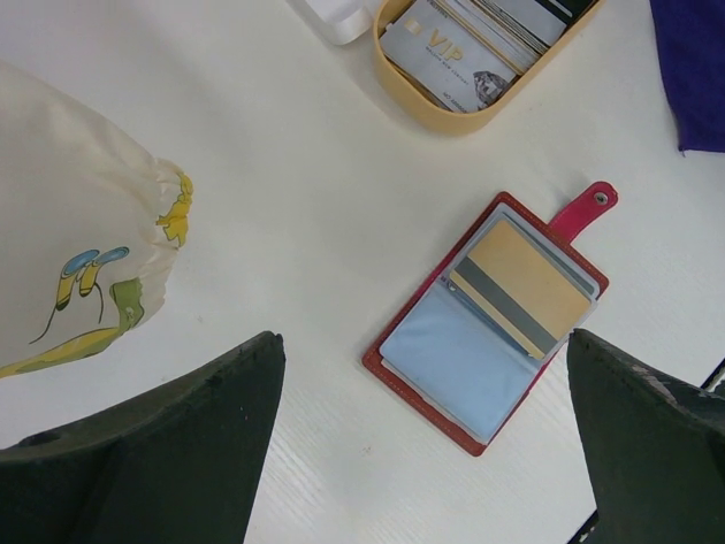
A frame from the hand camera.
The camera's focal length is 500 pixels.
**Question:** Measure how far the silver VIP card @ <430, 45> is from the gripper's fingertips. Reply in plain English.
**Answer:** The distance from the fingertips to the silver VIP card @ <430, 45> is 10 in.

